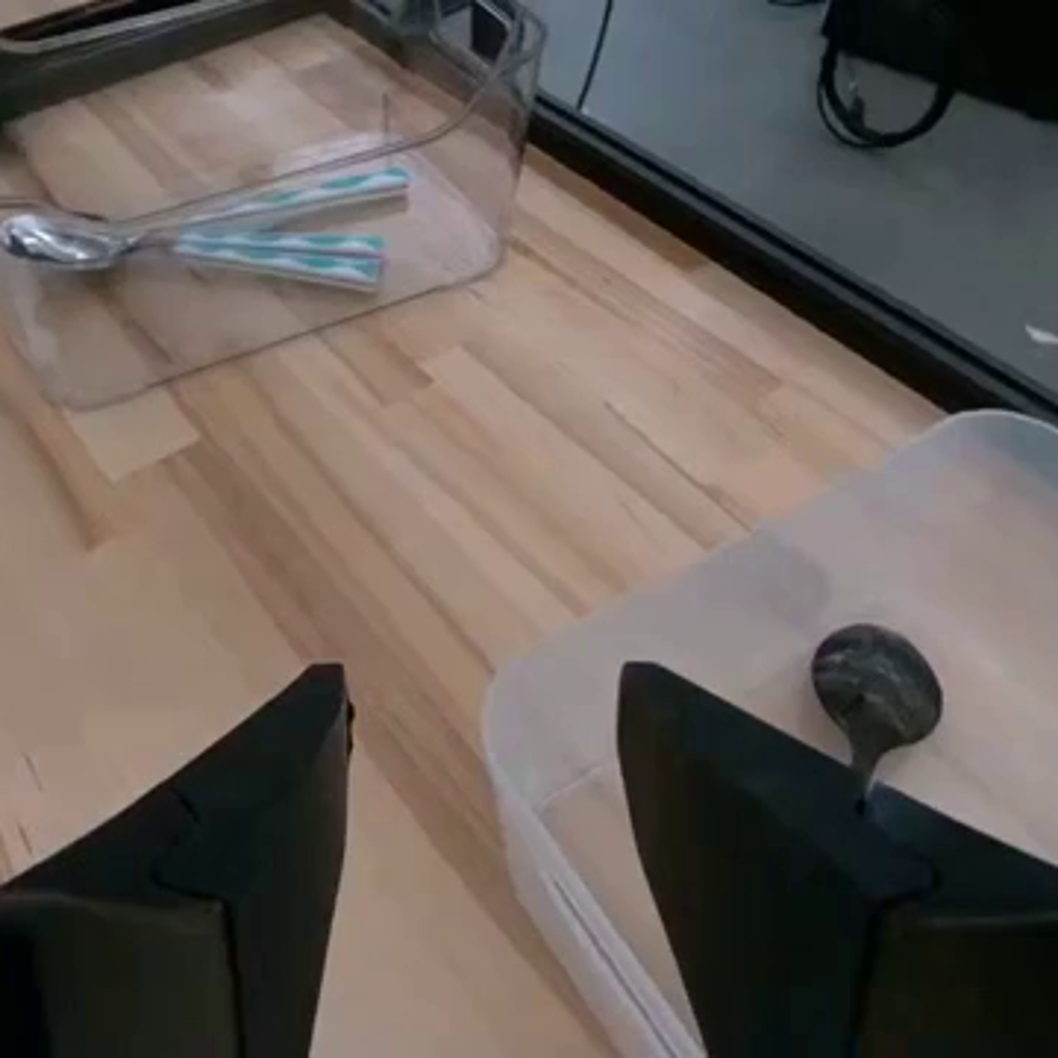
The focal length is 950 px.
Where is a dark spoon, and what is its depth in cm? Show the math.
Location: (880, 692)
Edges: (847, 626), (903, 745)
Size in the image = √((903 - 847)² + (745 - 626)²) = 132 px
True size ≈ 4.2 cm
Depth = focal length × true size / size in the image = 950 × 4.2 / 132 = 30.2 cm
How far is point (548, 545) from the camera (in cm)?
35.9
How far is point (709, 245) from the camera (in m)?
0.46
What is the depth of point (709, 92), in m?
2.17
